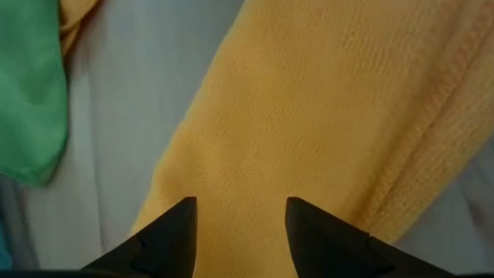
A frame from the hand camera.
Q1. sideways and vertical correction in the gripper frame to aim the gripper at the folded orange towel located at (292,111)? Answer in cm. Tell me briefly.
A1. The gripper should go 1.9 centimeters right and 3.2 centimeters up.

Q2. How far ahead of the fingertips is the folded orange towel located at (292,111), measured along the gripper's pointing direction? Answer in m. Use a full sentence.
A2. Ignoring sideways offset, the folded orange towel located at (292,111) is ahead of the fingertips along the gripper's axis by 0.025 meters.

